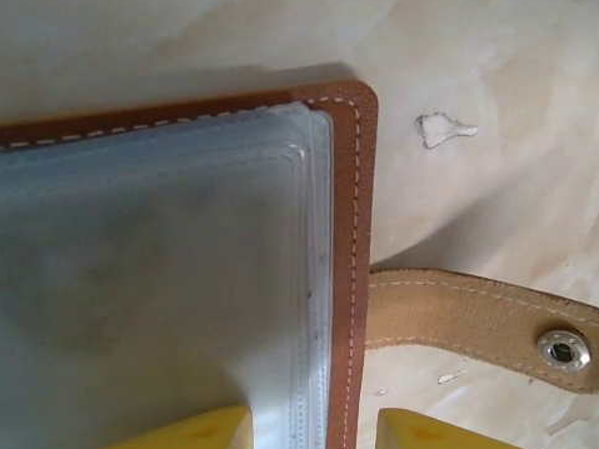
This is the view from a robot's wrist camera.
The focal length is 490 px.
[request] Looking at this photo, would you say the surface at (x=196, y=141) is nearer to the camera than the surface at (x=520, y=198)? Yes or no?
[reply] Yes.
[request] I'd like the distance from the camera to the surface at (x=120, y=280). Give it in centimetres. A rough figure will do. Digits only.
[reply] 7
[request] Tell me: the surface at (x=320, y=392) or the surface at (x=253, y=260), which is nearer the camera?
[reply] surface at (x=253, y=260)
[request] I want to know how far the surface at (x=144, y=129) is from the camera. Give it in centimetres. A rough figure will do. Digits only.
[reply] 7
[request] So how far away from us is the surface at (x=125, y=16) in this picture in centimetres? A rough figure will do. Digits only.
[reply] 7
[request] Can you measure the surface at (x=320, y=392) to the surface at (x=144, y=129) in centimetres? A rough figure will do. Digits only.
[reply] 6
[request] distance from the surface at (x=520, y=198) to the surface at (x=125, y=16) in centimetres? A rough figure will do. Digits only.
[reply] 10
